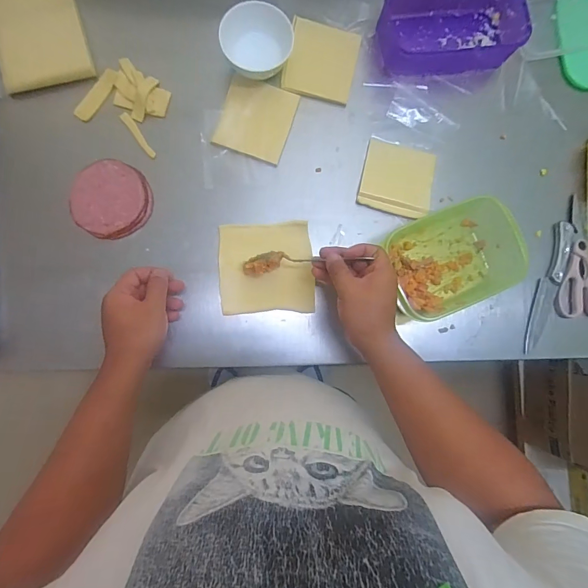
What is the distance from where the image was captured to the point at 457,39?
578 millimetres

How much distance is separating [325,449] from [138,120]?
0.50m

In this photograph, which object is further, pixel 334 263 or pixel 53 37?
pixel 53 37

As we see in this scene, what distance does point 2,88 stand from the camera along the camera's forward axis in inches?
19.72

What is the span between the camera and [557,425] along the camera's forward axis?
1166 mm

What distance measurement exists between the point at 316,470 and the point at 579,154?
0.65 meters

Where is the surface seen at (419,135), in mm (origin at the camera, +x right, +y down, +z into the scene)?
(191, -242, 559)

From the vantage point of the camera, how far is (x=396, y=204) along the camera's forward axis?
21.23 inches

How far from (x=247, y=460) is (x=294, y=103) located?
48.5 cm

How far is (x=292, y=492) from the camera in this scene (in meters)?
0.27

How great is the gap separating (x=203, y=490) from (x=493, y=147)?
623 mm

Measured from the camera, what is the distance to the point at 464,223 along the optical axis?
1.824 feet

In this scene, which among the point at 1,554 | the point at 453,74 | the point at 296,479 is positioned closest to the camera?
the point at 296,479

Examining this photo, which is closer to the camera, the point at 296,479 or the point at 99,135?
the point at 296,479

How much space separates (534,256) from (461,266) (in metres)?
0.12

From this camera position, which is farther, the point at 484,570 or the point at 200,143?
the point at 200,143

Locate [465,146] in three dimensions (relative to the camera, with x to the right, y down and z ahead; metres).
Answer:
(0.275, -0.237, 0.589)

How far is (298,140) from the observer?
1.768 feet

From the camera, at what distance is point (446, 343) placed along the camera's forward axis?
536mm

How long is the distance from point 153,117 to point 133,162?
73 mm

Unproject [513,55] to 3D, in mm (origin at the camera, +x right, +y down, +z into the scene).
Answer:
(344, -373, 574)

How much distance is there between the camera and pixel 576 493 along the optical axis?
132.8 centimetres

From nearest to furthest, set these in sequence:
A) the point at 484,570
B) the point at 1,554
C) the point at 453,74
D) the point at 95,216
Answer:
the point at 484,570
the point at 1,554
the point at 95,216
the point at 453,74
